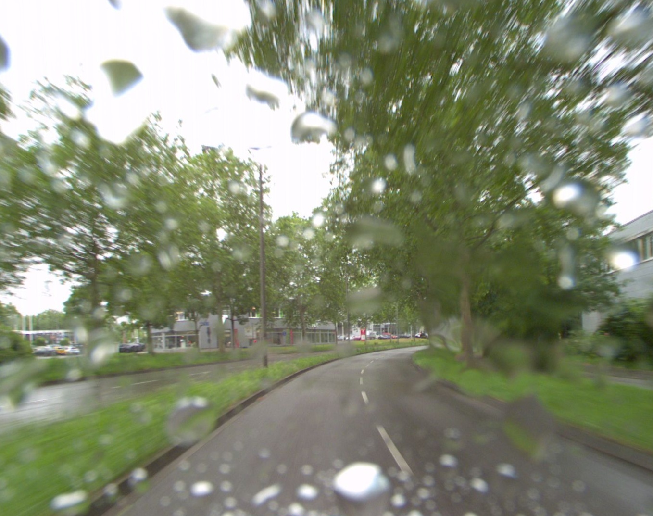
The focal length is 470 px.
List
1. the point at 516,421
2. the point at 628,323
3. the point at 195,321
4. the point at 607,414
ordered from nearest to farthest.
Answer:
the point at 607,414 < the point at 516,421 < the point at 628,323 < the point at 195,321

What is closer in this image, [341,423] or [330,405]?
[341,423]

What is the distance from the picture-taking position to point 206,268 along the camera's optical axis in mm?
39119

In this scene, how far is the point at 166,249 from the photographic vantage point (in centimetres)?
2973

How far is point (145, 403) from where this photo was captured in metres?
8.00

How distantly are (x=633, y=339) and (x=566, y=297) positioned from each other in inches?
414

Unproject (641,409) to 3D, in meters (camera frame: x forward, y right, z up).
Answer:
(8.04, 5.49, -2.63)

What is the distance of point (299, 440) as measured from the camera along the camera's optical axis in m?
6.99

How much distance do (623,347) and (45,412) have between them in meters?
23.2

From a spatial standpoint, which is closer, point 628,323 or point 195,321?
point 628,323

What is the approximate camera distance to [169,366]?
86.9 ft

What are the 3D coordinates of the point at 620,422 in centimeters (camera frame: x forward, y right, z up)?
(706, 453, -252)

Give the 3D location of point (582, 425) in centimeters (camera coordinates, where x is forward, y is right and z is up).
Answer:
(743, 417, -269)

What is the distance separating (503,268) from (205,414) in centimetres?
2170

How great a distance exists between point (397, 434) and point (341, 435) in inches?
37.2

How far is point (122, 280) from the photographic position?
28.9 meters

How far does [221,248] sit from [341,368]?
55.1 ft

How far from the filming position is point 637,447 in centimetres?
604

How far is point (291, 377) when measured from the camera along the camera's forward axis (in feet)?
63.1

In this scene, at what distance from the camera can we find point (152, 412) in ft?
23.8

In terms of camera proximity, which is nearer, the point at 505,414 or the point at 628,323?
the point at 505,414

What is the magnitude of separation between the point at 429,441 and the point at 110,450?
4.59 meters

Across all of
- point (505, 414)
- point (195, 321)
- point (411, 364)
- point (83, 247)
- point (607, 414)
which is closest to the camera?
point (607, 414)
